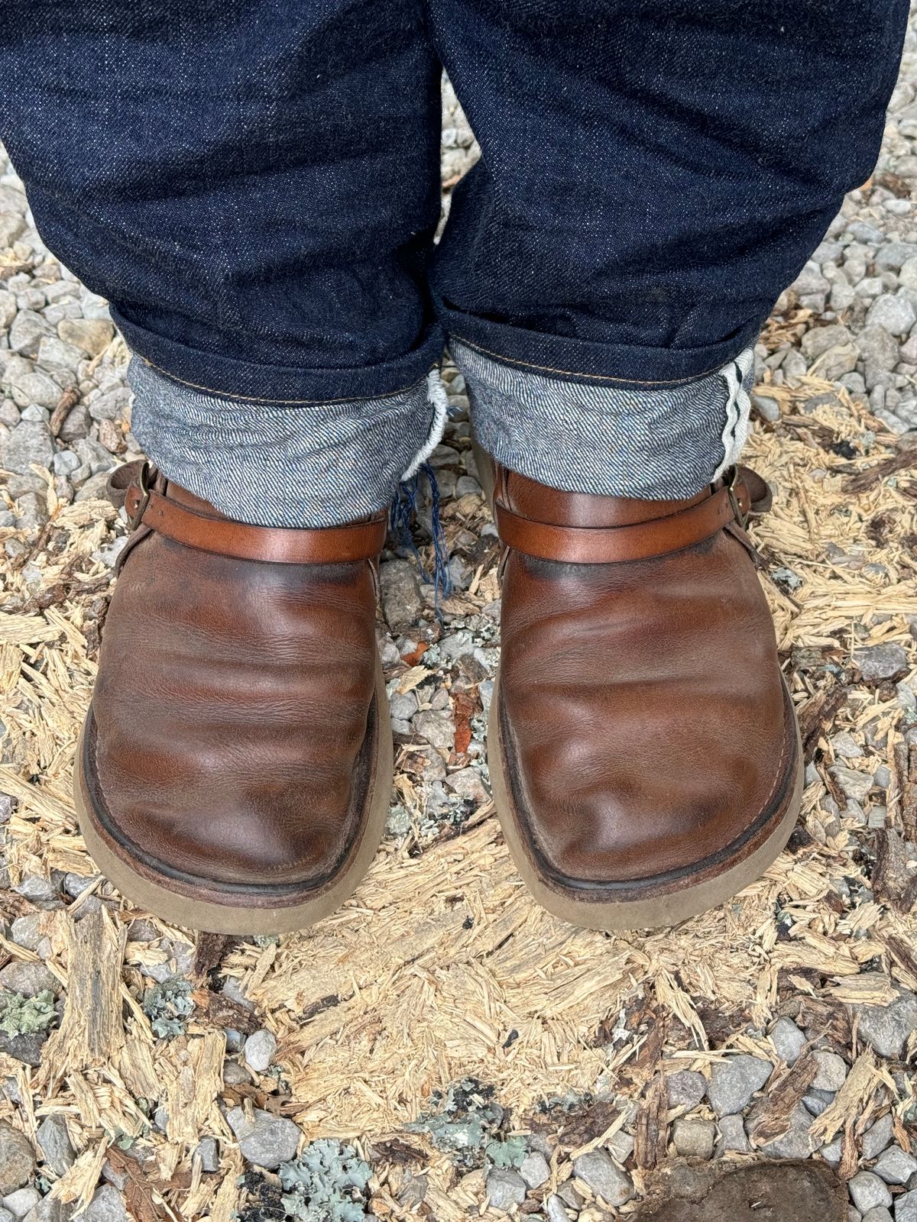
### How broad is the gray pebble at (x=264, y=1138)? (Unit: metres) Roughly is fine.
0.02 m

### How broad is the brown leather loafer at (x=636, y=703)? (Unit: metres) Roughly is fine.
0.11 m

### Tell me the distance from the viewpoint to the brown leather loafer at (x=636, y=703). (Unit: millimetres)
602 mm from the camera.

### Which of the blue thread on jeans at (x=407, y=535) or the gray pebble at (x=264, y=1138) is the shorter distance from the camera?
The gray pebble is nearer the lens.

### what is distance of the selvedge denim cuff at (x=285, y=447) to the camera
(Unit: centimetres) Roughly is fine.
Roughly 59 cm from the viewpoint.

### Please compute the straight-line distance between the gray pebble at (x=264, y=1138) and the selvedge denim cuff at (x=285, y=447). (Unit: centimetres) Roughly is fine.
That's roughly 25 cm.

